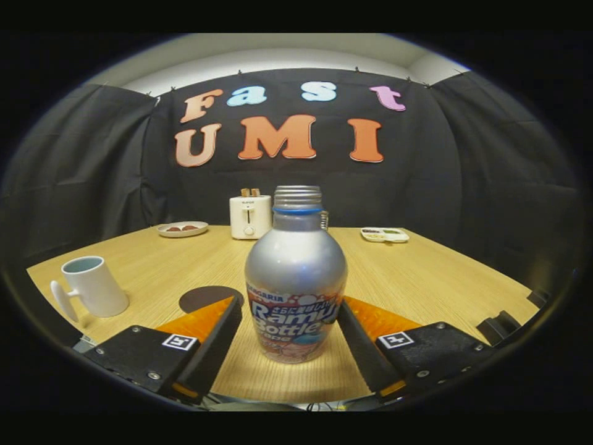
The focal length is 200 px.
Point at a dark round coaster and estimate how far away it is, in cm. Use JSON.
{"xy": [206, 297], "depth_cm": 27.3}
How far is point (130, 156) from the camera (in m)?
0.815
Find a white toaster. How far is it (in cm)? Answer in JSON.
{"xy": [250, 216], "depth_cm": 66.8}
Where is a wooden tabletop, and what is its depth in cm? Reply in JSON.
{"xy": [425, 272], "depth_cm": 33.8}
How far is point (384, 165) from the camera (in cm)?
78.3
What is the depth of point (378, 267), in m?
0.392
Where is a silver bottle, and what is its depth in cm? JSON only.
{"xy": [295, 278], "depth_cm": 10.2}
